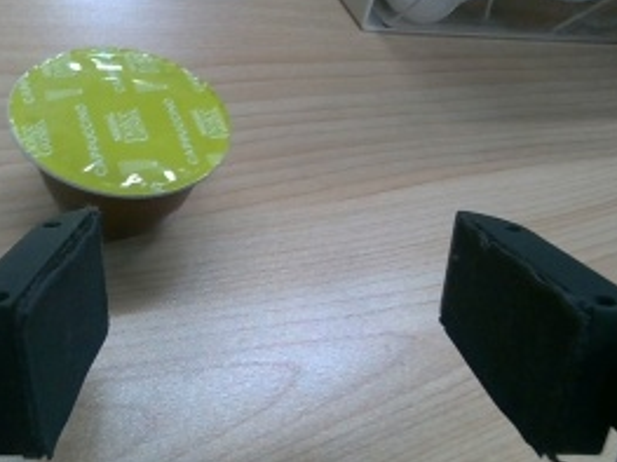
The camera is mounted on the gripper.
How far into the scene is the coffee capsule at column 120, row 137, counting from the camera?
~0.119 metres

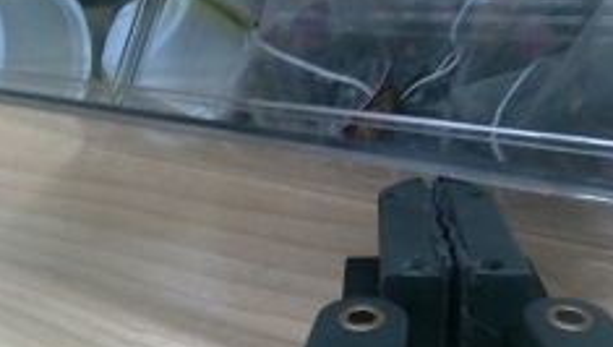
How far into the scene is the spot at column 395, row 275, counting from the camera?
~0.078 metres

